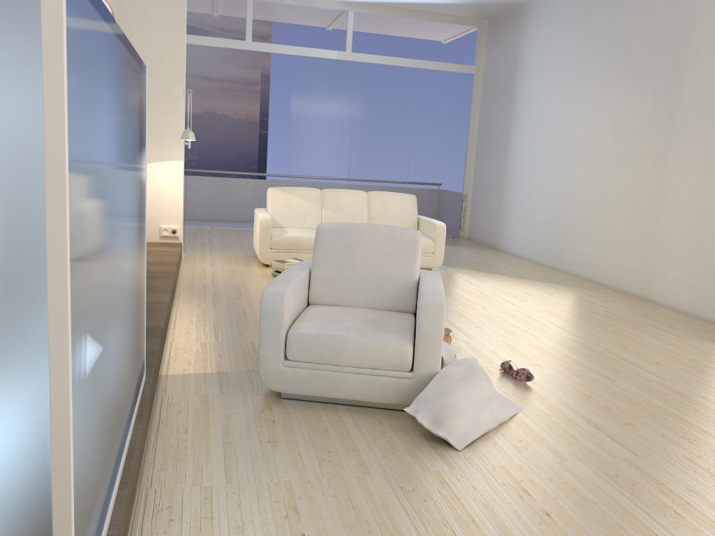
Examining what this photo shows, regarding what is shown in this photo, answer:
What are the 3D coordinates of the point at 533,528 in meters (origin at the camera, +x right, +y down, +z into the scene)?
(0.62, 0.91, 2.16)

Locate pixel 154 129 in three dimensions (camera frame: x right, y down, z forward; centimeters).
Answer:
(-222, -152, 678)

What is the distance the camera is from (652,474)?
2.62 metres

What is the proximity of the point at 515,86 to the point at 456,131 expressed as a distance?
4.73 feet

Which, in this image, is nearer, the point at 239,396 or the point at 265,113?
the point at 239,396

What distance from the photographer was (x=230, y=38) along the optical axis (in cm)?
1520

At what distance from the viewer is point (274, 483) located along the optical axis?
2348mm

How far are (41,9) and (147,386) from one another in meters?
2.02

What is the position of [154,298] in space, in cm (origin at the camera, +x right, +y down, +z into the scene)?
(-144, 22, 441)

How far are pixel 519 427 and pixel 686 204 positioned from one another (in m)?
3.94

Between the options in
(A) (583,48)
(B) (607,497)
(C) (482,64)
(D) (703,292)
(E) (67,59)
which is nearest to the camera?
(E) (67,59)

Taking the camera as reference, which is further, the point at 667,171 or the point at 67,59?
the point at 667,171

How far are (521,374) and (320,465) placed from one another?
1612 mm

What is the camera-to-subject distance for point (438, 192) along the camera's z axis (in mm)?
10451

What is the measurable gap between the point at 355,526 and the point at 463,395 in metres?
0.99

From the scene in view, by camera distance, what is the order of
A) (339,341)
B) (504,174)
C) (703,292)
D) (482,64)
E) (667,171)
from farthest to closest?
(482,64)
(504,174)
(667,171)
(703,292)
(339,341)

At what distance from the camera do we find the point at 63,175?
43.7 inches

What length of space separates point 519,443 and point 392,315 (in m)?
0.97

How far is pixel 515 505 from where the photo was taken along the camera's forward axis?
2302mm

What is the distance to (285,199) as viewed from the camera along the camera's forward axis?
731 cm

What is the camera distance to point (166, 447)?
2576 millimetres

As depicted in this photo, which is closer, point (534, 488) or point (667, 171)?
point (534, 488)

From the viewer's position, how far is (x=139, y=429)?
2356mm
